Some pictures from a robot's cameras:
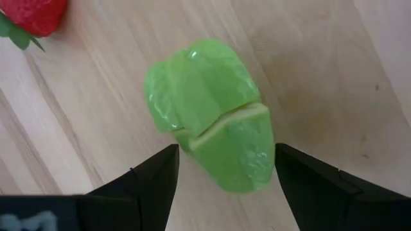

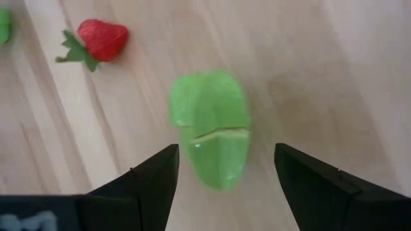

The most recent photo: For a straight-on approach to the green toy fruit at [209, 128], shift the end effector 0.009 metres to the left and 0.011 metres up.
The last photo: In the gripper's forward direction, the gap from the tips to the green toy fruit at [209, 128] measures 0.006 metres.
